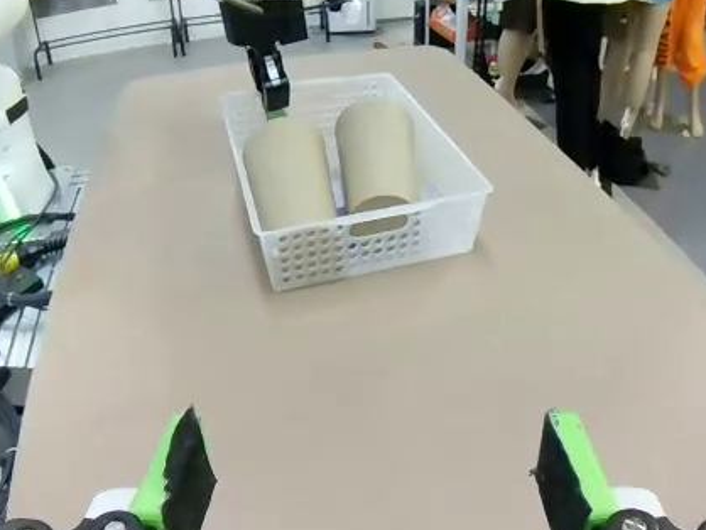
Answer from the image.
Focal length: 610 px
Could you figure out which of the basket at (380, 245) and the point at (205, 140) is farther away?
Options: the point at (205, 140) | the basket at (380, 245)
the point at (205, 140)
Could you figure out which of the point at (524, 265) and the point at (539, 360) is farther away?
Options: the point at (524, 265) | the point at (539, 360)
the point at (524, 265)
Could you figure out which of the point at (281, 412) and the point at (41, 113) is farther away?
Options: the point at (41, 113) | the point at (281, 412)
the point at (41, 113)
